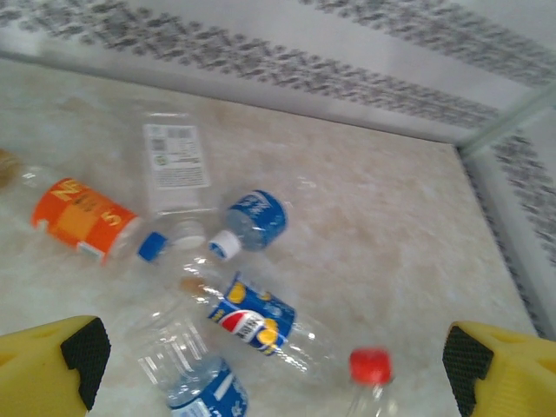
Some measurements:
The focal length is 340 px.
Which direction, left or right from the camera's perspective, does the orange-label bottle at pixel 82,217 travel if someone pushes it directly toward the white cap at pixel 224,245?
right
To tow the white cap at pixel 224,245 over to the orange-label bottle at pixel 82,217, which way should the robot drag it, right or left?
left
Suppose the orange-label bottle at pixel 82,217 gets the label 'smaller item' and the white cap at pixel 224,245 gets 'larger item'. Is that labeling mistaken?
yes
